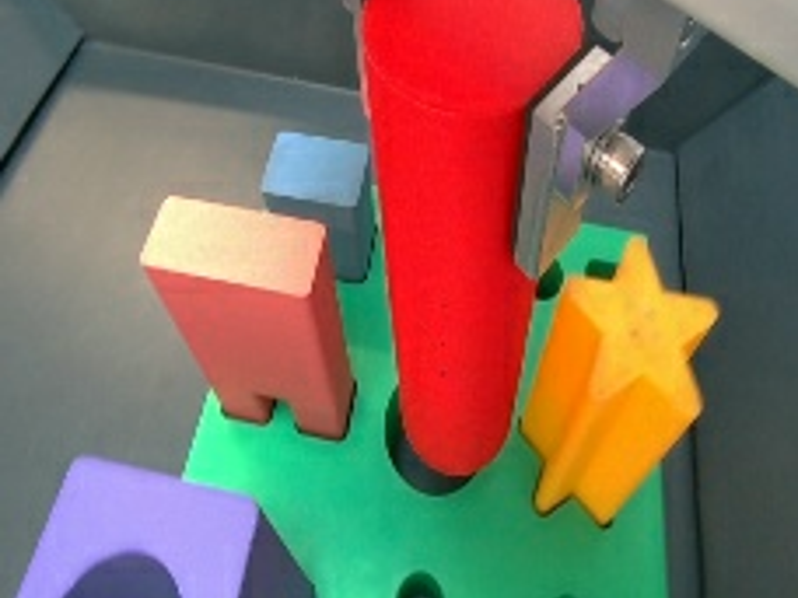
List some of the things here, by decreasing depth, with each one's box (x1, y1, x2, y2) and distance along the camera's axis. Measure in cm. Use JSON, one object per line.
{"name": "blue block", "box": [262, 133, 374, 280], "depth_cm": 27.4}
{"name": "red rectangular block", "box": [140, 196, 354, 437], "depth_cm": 19.4}
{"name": "yellow star block", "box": [522, 238, 718, 525], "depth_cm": 17.7}

